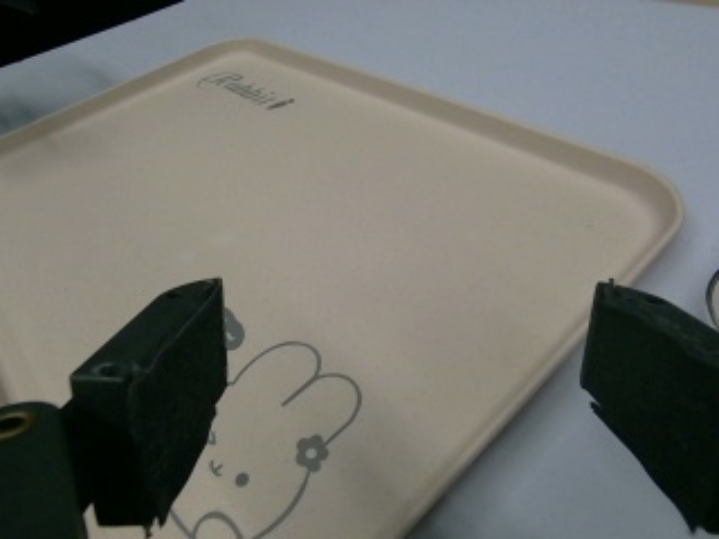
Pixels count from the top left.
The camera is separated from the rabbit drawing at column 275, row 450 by 16.4 cm.
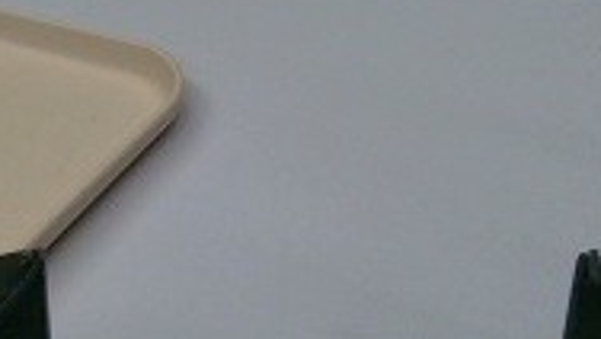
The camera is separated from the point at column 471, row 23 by 29.8 cm.
